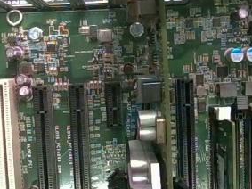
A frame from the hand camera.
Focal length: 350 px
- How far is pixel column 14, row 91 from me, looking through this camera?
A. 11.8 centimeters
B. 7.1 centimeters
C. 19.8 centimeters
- C
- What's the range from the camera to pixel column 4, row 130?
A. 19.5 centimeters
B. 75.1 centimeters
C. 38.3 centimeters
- A
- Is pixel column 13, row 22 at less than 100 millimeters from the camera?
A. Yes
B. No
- B
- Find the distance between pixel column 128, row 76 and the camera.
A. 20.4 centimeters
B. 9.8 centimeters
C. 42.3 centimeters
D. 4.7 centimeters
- A
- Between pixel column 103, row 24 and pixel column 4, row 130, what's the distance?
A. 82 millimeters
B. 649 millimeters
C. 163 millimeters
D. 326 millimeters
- A
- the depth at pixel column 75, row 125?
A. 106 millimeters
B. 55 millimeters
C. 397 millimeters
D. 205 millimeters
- D
